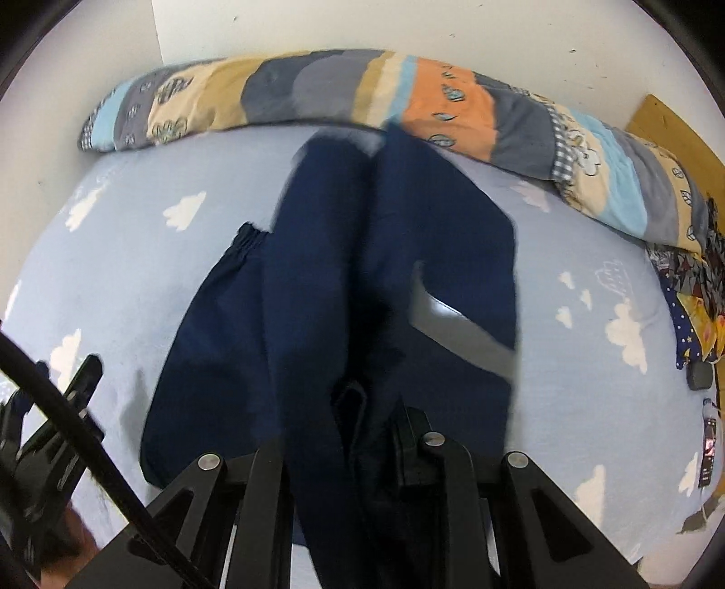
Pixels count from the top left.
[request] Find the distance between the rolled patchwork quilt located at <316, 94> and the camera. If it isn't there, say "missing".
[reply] Maybe 386 millimeters.
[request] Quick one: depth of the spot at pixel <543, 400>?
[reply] 248 millimeters from the camera.
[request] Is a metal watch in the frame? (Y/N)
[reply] N
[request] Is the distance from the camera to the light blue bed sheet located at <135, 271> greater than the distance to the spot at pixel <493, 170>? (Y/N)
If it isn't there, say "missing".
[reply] N
